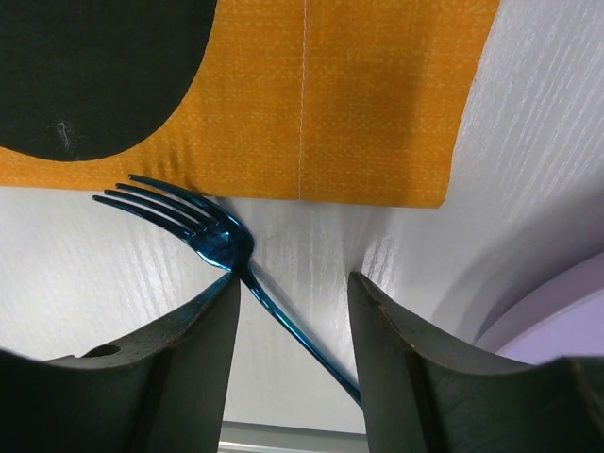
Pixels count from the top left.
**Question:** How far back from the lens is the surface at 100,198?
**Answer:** 5.0 in or so.

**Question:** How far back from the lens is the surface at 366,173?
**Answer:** 4.5 in or so.

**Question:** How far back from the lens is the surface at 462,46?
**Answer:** 3.6 in or so.

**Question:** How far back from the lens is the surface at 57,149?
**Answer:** 4.6 in or so.

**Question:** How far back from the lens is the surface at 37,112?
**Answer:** 4.3 in or so.

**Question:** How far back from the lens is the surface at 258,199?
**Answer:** 4.9 in or so.

